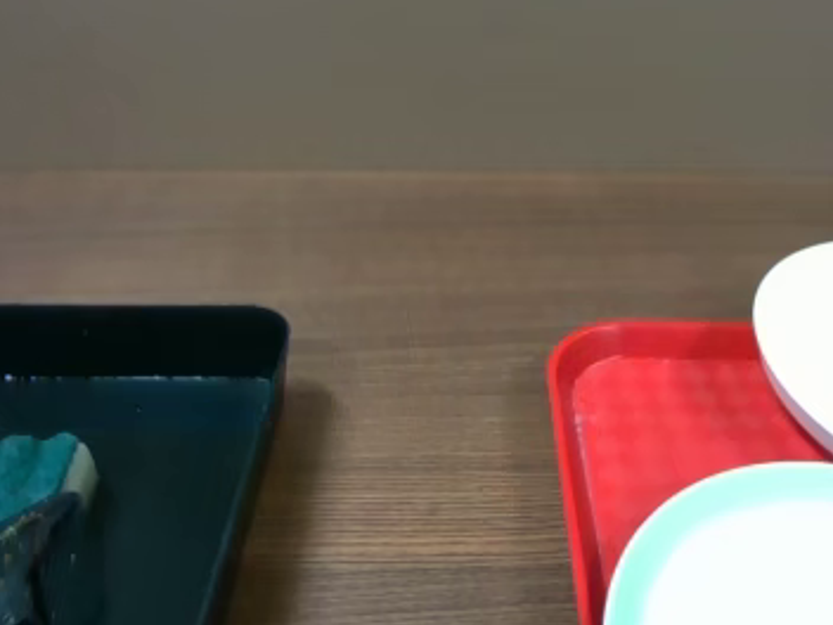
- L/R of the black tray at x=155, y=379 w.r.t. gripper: left
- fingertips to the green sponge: 30.4 cm
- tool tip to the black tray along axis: 24.3 cm
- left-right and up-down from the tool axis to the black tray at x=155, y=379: 16.3 cm to the left and 14.6 cm down
